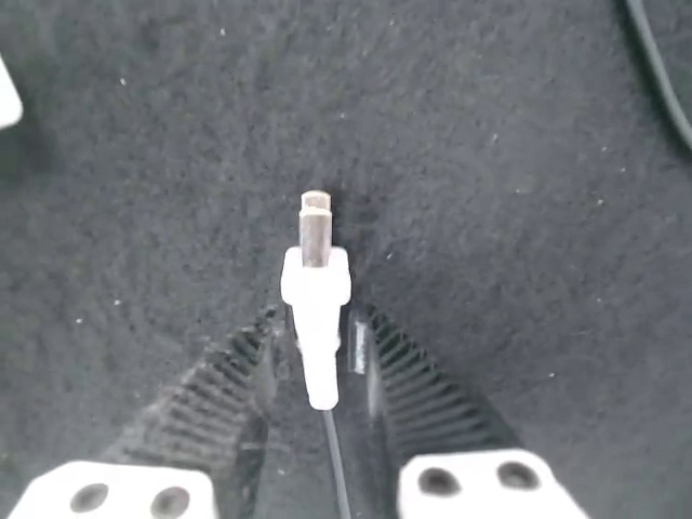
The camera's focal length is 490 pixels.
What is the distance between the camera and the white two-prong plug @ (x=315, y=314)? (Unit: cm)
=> ~10.3 cm
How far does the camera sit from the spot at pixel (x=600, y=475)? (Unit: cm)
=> ~13.5 cm
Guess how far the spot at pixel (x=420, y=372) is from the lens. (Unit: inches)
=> ~3.8 in
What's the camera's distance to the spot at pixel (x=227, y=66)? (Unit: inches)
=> ~4.2 in
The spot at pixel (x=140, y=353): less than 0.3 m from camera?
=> Yes
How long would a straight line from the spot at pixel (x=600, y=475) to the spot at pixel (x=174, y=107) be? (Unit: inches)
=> ~5.7 in
